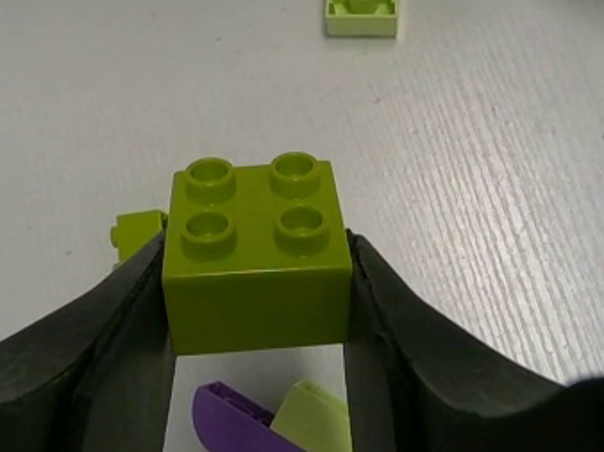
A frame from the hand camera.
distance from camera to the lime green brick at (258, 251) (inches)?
around 4.8 inches

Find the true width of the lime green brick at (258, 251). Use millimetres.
around 32 millimetres

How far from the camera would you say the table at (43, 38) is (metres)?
around 0.352 metres

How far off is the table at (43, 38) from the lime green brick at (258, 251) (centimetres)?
around 27.1 centimetres

